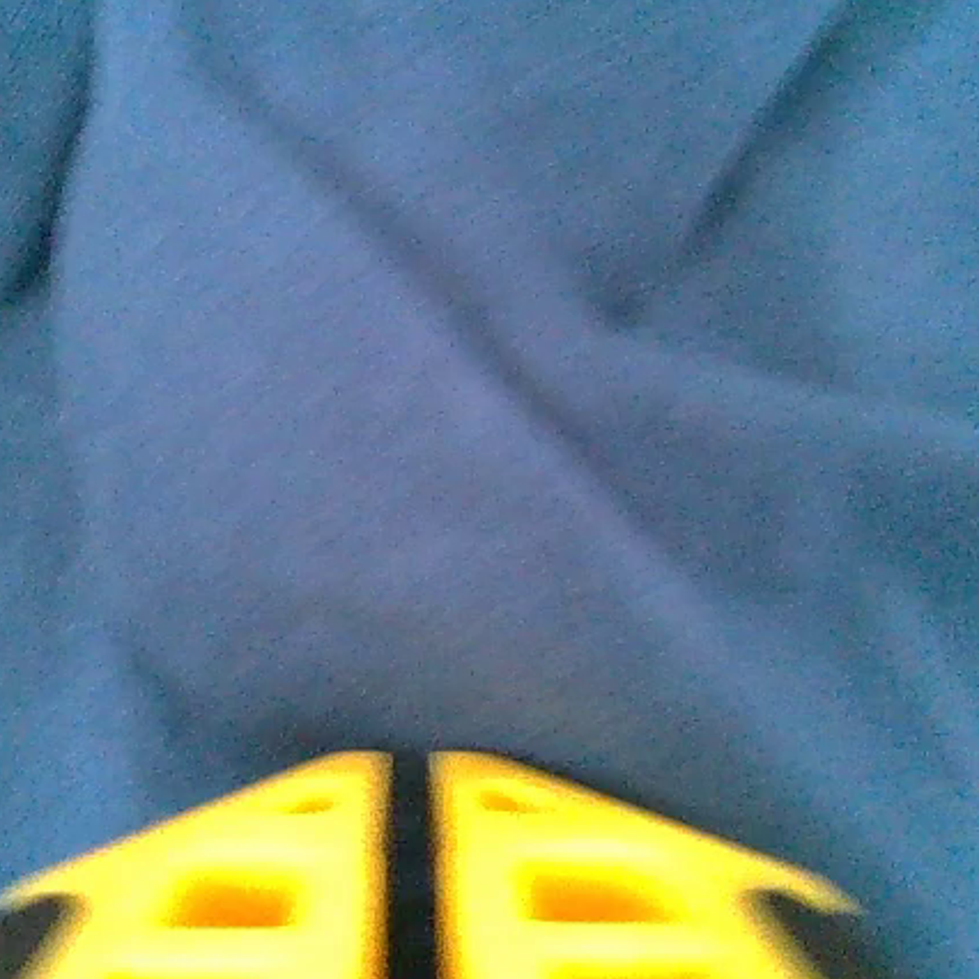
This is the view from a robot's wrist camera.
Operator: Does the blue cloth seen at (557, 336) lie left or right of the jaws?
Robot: That's right.
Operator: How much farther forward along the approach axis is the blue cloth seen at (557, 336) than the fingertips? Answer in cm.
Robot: The blue cloth seen at (557, 336) is 2.7cm ahead.
